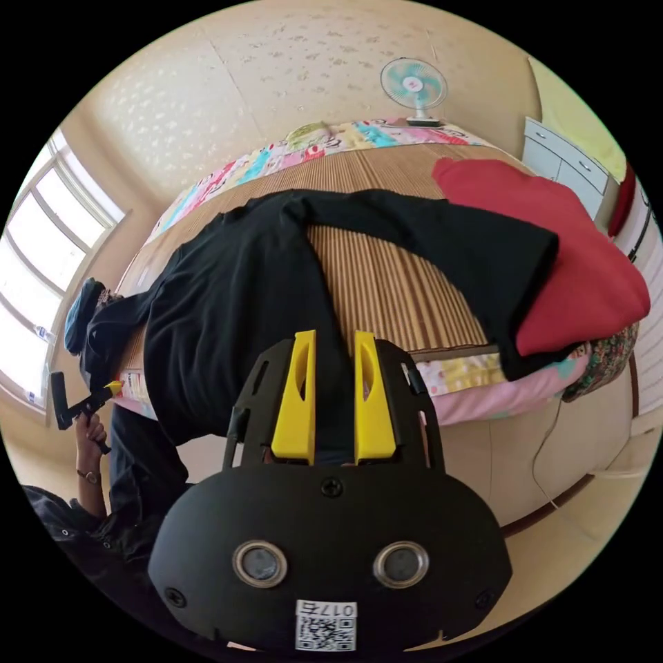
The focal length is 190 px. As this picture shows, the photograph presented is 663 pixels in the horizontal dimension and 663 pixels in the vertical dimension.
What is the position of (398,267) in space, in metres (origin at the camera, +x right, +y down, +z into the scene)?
(0.114, -0.119, 0.297)

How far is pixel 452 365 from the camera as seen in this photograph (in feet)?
0.707

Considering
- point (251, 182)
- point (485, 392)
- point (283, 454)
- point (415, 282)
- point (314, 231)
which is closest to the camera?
point (283, 454)

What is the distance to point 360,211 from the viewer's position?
0.326 meters

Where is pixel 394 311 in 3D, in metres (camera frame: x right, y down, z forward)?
(0.092, -0.040, 0.267)

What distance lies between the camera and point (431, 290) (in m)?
0.269

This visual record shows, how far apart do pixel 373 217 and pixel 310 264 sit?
153mm

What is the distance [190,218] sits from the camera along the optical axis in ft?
2.432

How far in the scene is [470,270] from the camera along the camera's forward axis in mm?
217

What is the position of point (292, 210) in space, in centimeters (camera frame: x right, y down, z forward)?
(-8.8, -29.9, 38.6)

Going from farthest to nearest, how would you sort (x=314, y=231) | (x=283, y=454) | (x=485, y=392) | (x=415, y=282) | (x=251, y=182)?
(x=251, y=182) > (x=314, y=231) > (x=415, y=282) > (x=485, y=392) > (x=283, y=454)

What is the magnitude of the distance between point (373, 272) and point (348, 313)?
0.087 meters

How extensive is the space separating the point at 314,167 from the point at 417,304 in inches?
28.87

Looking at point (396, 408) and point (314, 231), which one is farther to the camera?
point (314, 231)

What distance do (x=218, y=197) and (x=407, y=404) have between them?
1178 millimetres

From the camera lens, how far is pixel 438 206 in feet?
0.788

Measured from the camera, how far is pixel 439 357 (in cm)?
22.5

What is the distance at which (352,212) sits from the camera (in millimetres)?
336

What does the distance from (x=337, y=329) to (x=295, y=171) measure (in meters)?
0.778

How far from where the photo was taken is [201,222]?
0.654 meters

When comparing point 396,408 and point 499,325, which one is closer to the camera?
point 396,408

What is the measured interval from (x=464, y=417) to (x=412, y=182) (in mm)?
575

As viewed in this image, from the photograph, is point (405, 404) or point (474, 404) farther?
point (474, 404)
